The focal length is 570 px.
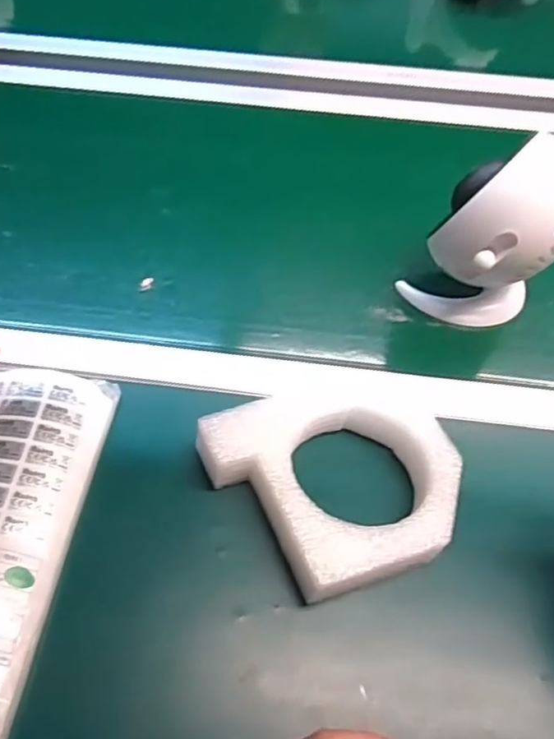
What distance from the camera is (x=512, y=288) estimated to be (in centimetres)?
58.8

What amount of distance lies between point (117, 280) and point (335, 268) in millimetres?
214

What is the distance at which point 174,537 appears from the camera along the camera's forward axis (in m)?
0.395

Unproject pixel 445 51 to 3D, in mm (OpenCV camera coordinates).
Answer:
(256, -490, 1087)

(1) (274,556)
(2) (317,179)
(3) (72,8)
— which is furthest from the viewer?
(3) (72,8)

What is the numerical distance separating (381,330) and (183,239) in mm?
220

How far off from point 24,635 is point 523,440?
426mm

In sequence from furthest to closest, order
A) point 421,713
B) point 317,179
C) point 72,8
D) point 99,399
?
1. point 72,8
2. point 317,179
3. point 99,399
4. point 421,713

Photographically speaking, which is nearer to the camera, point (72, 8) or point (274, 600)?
point (274, 600)

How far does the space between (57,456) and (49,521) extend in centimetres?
5.1

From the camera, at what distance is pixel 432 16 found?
3.518 ft

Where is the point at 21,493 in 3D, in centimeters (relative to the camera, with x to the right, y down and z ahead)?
(-17.7, 8.6, 36.0)

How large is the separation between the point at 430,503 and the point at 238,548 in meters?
0.135

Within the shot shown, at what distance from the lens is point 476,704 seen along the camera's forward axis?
34.4 centimetres

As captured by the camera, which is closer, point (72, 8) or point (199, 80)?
point (199, 80)

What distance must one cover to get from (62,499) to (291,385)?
21.1 centimetres

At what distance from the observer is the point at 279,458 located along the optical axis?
1.305 feet

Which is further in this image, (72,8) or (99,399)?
(72,8)

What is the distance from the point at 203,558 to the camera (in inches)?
15.30

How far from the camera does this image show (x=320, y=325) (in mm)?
550

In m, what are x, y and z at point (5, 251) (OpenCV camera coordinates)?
(-0.272, -0.112, 0.560)

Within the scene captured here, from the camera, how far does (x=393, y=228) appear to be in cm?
65.9

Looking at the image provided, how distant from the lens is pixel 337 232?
654mm
